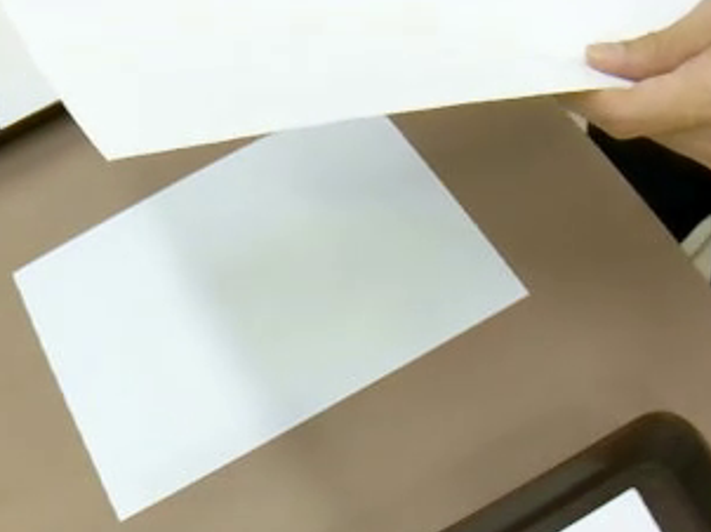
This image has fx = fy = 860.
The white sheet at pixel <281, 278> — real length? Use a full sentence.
At full length, the white sheet at pixel <281, 278> measures close to 25.8 centimetres.
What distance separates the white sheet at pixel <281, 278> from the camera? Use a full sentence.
The distance between the camera and the white sheet at pixel <281, 278> comes out to 49.9 centimetres.
